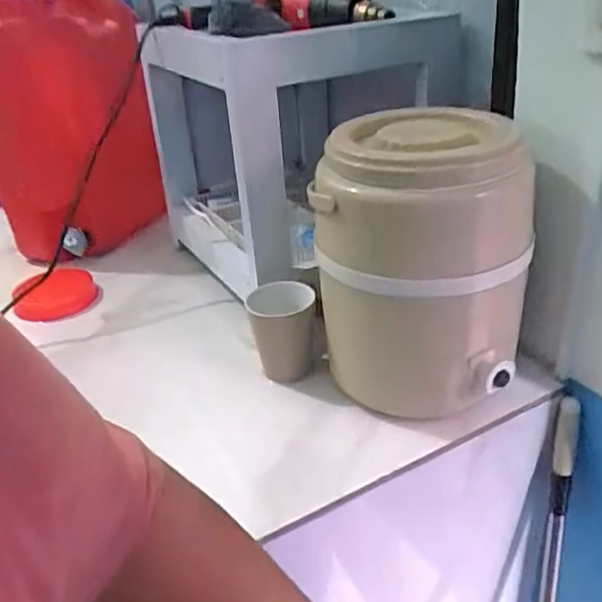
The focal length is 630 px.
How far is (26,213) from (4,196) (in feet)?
0.143

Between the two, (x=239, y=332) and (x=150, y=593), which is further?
(x=239, y=332)

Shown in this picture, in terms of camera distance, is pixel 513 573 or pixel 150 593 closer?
pixel 150 593

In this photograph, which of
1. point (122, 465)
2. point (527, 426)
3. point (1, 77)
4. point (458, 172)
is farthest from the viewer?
point (1, 77)

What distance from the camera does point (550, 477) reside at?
2.408 feet

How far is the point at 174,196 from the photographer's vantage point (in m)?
1.118

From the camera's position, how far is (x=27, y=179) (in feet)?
3.255

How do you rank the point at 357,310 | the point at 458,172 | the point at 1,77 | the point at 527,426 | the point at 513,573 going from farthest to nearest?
1. the point at 1,77
2. the point at 513,573
3. the point at 527,426
4. the point at 357,310
5. the point at 458,172

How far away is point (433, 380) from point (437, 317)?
8.0 centimetres

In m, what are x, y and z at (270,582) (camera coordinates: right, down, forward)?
(-0.018, 0.164, 0.365)

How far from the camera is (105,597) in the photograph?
1.209 feet

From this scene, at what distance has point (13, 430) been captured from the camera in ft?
0.667

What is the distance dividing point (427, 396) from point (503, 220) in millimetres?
197

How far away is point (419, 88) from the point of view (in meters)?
0.816

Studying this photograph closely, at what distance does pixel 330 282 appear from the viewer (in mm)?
606

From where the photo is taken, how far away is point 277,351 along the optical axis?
812 millimetres

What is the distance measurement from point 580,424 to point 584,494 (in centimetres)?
8.5

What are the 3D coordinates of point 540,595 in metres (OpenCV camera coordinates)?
(0.299, 0.367, 0.783)

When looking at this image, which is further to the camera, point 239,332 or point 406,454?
point 239,332

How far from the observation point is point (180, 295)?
924 mm

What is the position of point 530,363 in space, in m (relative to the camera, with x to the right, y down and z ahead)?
(0.263, 0.072, 0.721)

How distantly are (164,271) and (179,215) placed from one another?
0.096 m

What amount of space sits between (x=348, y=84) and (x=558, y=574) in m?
0.659
